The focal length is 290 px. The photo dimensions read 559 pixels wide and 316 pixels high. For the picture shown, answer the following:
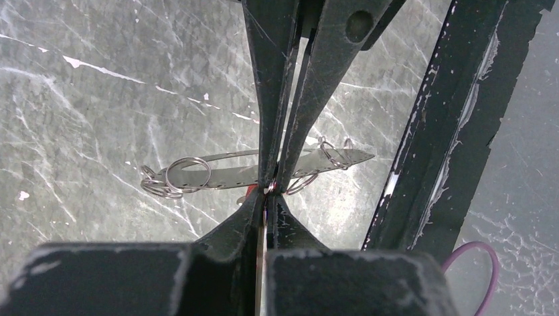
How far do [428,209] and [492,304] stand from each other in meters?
0.172

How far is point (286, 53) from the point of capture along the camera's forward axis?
9.6cm

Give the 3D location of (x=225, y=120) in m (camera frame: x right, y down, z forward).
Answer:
(-0.068, -0.047, 0.363)

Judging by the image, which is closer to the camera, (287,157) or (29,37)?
(287,157)

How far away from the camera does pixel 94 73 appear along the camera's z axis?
350 millimetres

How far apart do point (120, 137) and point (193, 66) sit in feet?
0.418

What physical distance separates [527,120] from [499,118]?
4.0 centimetres

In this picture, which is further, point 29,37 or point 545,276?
point 545,276

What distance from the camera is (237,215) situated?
103 millimetres

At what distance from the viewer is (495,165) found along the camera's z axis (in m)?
0.382

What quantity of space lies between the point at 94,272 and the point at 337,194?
362mm

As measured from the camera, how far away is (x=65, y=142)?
35.6 centimetres

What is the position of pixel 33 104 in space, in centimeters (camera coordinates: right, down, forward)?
(-30.0, -6.5, 35.0)

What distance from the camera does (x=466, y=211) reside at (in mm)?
385

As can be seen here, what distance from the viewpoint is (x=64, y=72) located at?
0.348m

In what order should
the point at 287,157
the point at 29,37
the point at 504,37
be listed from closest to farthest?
the point at 287,157, the point at 29,37, the point at 504,37

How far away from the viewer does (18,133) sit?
0.352 meters
